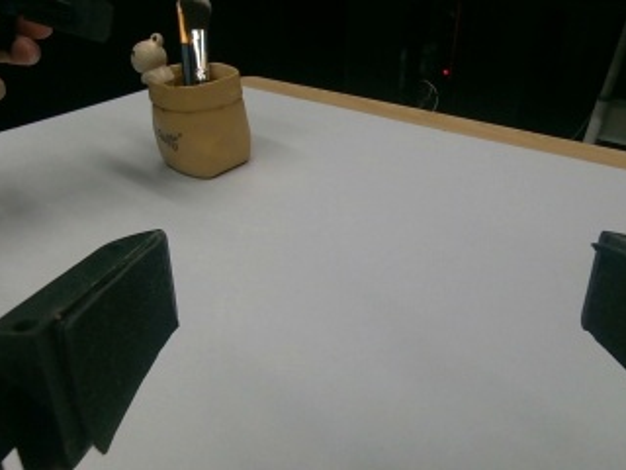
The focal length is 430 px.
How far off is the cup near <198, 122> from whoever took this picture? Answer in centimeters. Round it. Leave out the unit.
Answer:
34
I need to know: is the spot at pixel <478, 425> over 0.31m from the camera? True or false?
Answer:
false
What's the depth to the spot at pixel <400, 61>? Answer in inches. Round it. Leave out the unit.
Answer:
61
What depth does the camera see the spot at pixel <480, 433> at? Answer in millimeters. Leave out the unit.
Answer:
164
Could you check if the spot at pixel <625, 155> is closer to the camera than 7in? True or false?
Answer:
false
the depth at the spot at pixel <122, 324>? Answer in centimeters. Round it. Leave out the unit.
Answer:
7
